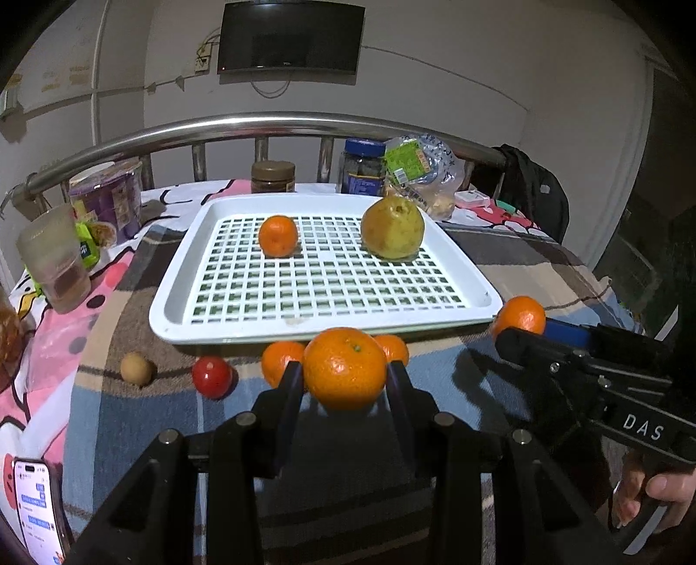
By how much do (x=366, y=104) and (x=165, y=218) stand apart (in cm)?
143.8

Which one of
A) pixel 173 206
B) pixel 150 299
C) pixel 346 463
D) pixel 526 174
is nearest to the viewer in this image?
pixel 346 463

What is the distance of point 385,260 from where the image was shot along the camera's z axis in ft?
0.996

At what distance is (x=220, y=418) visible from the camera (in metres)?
0.155

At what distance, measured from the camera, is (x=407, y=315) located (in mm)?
200

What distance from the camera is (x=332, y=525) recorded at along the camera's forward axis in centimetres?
11.3

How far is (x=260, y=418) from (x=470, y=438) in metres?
0.067

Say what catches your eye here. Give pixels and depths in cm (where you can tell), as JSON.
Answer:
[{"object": "metal rail", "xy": [278, 124], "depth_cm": 45.4}, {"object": "red tomato", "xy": [212, 376], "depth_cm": 15.4}, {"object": "yellow-green pear", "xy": [392, 226], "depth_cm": 26.1}, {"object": "small brown fruit", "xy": [137, 369], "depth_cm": 14.8}, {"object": "phone", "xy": [39, 509]}, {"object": "white tray", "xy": [173, 299], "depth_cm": 19.2}]

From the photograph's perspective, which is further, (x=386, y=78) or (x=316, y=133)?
(x=386, y=78)

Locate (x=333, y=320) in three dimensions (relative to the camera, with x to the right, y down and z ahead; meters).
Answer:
(-0.007, 0.015, 0.187)

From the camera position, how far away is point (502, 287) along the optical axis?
1.043 ft

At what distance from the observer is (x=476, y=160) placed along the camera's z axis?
1.960 ft

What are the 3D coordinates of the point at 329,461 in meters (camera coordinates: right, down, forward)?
(-0.009, 0.102, 0.146)

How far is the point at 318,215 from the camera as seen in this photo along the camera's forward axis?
36.7 centimetres

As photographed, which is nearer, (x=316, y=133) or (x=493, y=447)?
(x=493, y=447)

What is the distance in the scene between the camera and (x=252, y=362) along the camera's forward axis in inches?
7.63

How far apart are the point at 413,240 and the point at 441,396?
0.528 feet

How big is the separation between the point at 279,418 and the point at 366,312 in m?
0.163
